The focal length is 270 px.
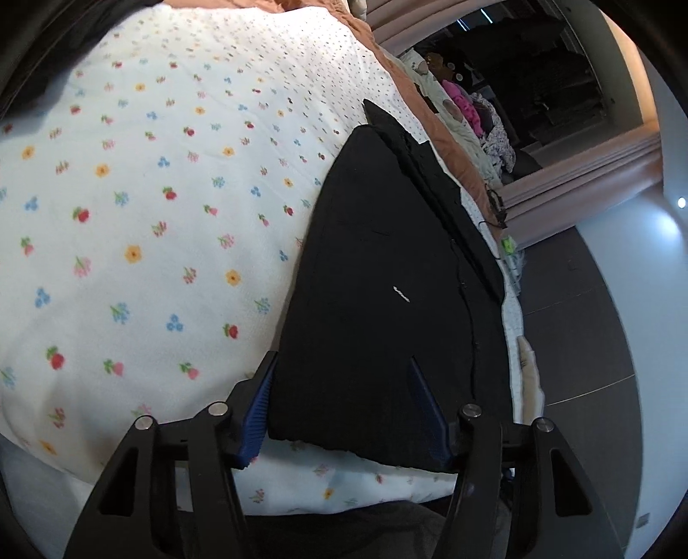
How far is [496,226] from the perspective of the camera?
89.3cm

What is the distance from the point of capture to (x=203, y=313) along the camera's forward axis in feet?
0.300

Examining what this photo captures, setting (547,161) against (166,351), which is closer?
(166,351)

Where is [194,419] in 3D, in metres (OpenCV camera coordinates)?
(-0.045, 0.039, 0.064)

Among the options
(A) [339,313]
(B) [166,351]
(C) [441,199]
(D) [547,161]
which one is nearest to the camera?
(B) [166,351]

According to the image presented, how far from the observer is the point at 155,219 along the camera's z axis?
85 mm

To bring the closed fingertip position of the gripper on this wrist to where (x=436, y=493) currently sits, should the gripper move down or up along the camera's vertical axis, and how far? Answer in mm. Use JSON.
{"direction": "down", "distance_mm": 125}

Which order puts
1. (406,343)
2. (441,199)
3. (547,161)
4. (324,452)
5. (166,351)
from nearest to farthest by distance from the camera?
1. (166,351)
2. (324,452)
3. (406,343)
4. (441,199)
5. (547,161)

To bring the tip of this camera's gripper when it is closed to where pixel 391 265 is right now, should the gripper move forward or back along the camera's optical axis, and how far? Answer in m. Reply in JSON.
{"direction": "forward", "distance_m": 0.068}

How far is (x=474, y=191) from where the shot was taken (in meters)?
0.793

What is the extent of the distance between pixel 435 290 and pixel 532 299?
5.873ft

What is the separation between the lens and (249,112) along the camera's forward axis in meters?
0.149

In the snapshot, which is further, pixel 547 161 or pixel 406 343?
pixel 547 161

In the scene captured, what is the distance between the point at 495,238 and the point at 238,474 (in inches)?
43.49

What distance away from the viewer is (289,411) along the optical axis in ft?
0.301

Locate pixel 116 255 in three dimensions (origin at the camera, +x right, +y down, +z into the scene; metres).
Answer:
(-0.082, -0.013, 0.069)

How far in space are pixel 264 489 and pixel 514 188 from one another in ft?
6.372

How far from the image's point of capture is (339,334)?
12.7cm

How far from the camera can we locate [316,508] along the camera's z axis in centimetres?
9.5

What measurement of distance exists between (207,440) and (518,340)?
2.712ft

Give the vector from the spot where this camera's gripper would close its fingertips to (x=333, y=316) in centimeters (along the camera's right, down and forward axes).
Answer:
(-0.4, -2.2, 0.0)

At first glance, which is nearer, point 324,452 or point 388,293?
point 324,452

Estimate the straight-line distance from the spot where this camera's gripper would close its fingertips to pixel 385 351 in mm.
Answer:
31

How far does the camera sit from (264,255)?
125 mm

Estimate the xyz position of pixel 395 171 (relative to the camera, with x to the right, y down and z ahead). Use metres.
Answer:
(0.067, -0.149, 0.304)

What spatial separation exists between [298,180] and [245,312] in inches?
4.11

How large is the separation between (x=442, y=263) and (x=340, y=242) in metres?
0.193
